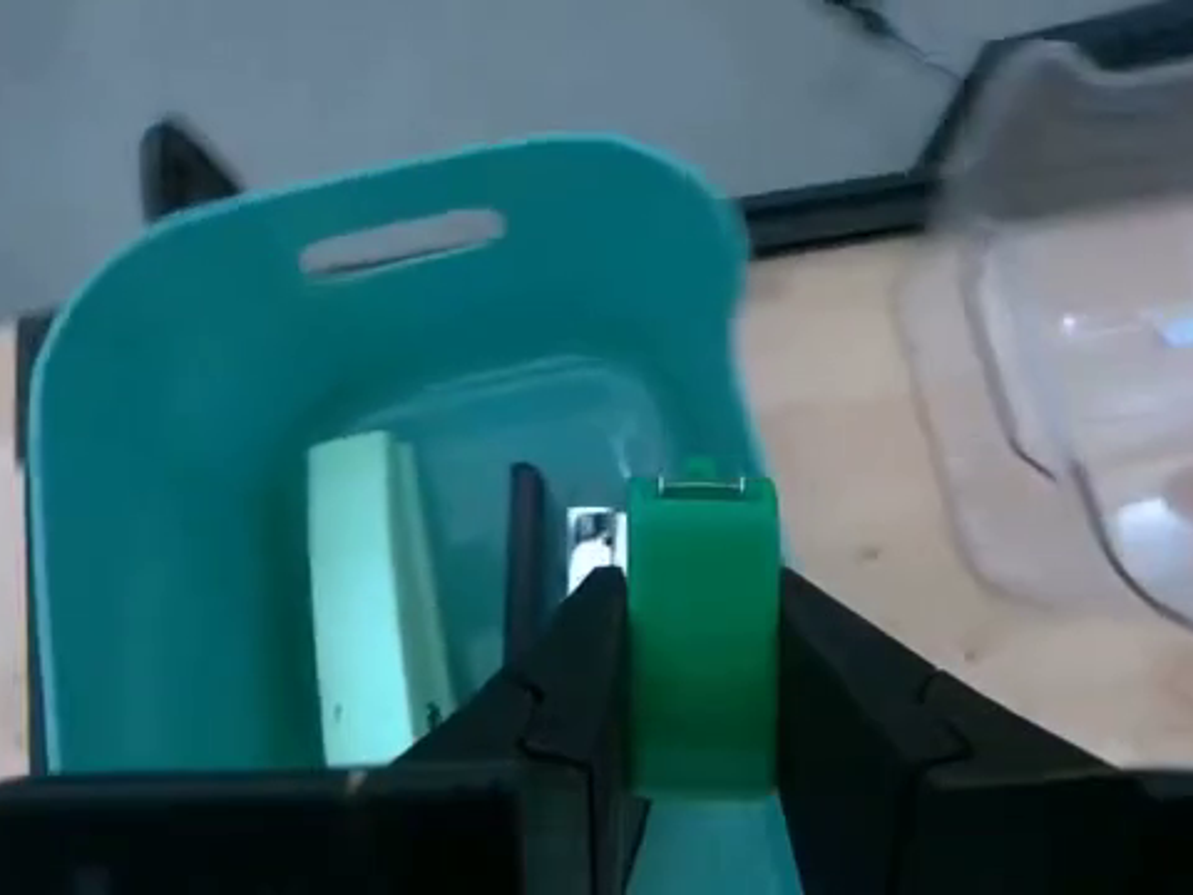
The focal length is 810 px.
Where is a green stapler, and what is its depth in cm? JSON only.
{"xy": [699, 632], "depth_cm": 8.8}
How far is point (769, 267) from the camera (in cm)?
33.2
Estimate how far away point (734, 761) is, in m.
0.09
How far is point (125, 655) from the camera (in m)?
0.20
